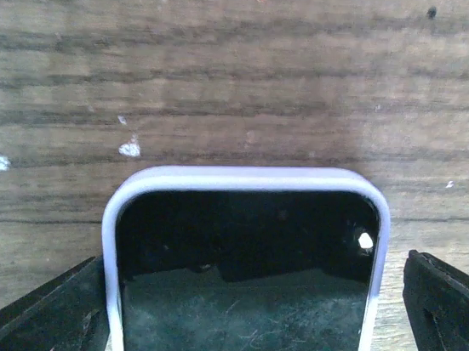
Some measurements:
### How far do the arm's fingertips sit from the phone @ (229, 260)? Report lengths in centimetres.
Close to 1.4 centimetres.

